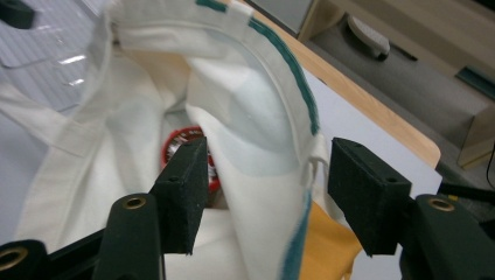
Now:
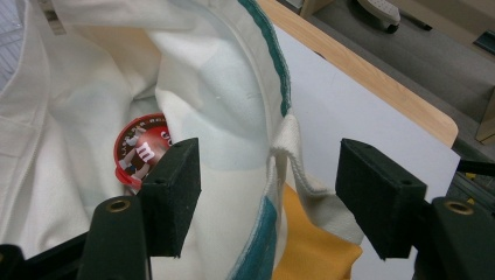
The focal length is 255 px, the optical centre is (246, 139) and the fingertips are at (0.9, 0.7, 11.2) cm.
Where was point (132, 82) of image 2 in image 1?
[165, 97]
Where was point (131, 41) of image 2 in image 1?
[167, 63]
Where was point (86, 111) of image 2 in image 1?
[130, 121]
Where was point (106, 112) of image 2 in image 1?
[146, 123]
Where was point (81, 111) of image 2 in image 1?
[125, 121]
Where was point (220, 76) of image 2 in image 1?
[251, 99]
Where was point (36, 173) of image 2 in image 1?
[94, 171]
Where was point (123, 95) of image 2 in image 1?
[159, 108]
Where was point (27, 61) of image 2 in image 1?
[104, 80]
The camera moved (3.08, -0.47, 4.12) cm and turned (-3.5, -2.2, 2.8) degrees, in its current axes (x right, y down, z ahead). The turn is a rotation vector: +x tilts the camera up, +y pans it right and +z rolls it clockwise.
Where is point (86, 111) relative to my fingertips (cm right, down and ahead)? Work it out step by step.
Same point in image 1: (130, 121)
Lens distortion: small
With the camera's turn undone = (130, 121) rotated by (3.5, 2.2, -2.8) degrees = (140, 111)
Disparity in x = 140 - 86 = 54 px
Pixels from centre = 140 - 246 = -106 px
Depth = (focal length · move right - pixels from centre · move ahead) / disparity = (255 · 3.08 - (-106) · 4.12) / 54 = (785.4 - (-436.72)) / 54 = 1222.12 / 54 = 22.6 cm
Right of the camera = (x - centre x) · depth / focal length = (86 - 246) · 22.6 / 255 = -14.2 cm
Down from the camera = (y - centre y) · depth / focal length = (111 - 139) · 22.6 / 255 = -2.5 cm
From the fingertips = (right, down, depth) - fingertips = (-14.2, -2.5, 22.6) - (0.9, 0.7, 11.2) = (-15.1, -3.2, 11.4) cm
Between the fingers? no
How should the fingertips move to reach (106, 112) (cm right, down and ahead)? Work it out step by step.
Same point in image 1: (146, 123)
Lens distortion: small
With the camera's turn undone = (146, 123) rotated by (3.5, 2.2, -2.8) degrees = (156, 112)
Disparity in x = 156 - 106 = 50 px
Pixels from centre = 156 - 246 = -90 px
Depth = (focal length · move right - pixels from centre · move ahead) / disparity = (255 · 3.08 - (-90) · 4.12) / 50 = (785.4 - (-370.8)) / 50 = 1156.2 / 50 = 23.1 cm
Right of the camera ≈ -12.8 cm
Down from the camera ≈ -2.5 cm
From the fingertips = (right, down, depth) - fingertips = (-12.8, -2.5, 23.1) - (0.9, 0.7, 11.2) = (-13.7, -3.2, 11.9) cm
Between the fingers? no
